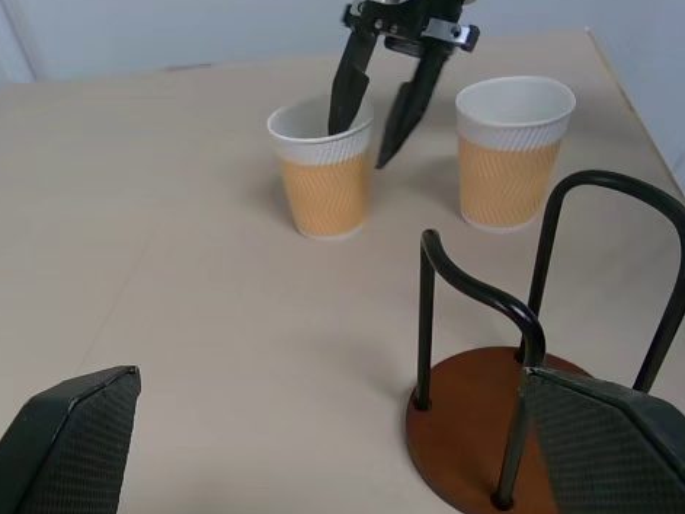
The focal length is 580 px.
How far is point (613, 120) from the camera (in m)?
0.466
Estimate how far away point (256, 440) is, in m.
0.305
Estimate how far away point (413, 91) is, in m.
0.348
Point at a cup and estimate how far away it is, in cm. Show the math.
Pixel: (499, 157)
Endpoints: (514, 77), (520, 226)
Span in the image = √((520 - 514)² + (226 - 77)²) = 149 px
Physical span ≈ 9.8 cm
Depth = focal length × physical span / span in the image = 580 × 9.8 / 149 = 38.1 cm
